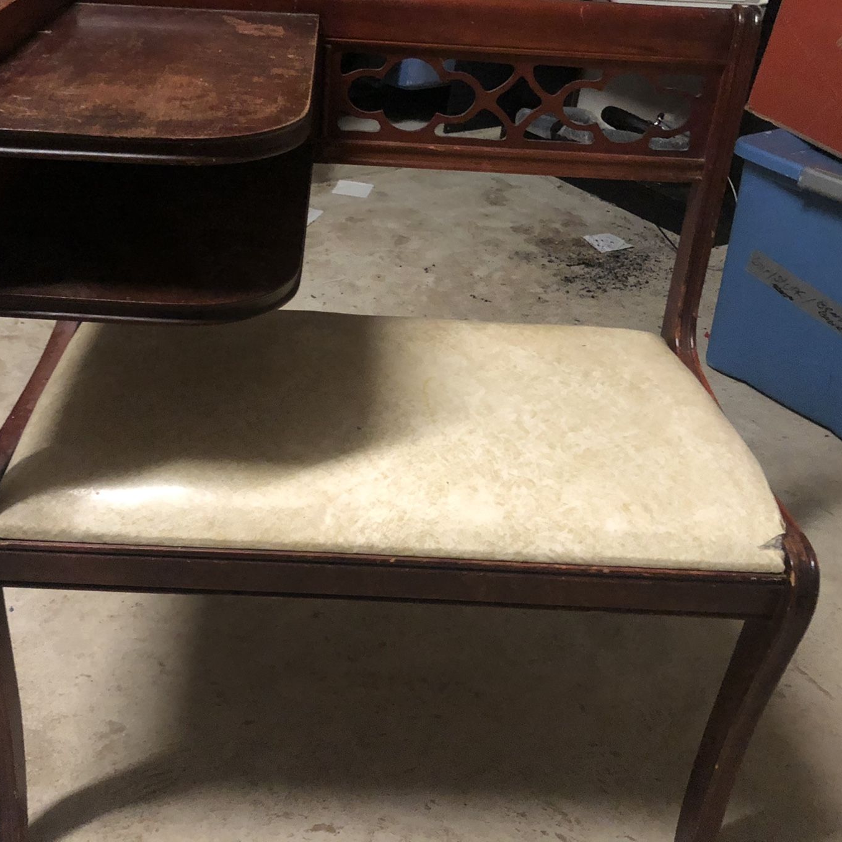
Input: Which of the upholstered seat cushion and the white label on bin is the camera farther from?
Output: white label on bin
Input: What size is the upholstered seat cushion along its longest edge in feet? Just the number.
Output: 2
